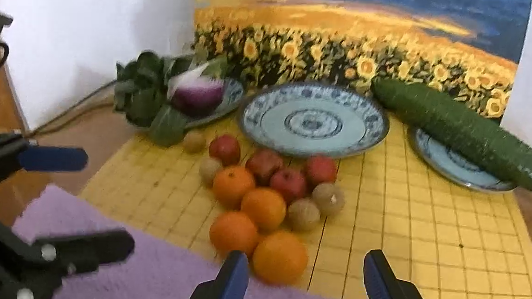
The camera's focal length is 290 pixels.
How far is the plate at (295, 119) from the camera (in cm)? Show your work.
Actual span ≈ 17.5 cm
Edge pixels: (239, 118), (388, 121)
Span in the image = √((388 - 239)² + (121 - 118)²) = 149 px
Depth = focal length · actual span / span in the image = 290 · 17.5 / 149 = 34.1 cm
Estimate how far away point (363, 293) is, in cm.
18.4
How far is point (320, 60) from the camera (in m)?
0.381
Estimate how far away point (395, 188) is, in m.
0.265
